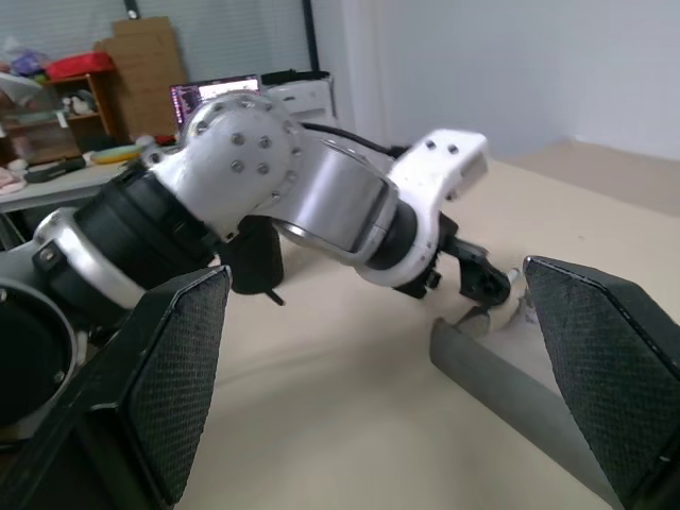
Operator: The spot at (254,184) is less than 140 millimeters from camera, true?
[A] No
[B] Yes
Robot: A
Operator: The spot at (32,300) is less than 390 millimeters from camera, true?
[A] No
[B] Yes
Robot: B
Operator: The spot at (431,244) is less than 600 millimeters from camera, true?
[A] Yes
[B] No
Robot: A
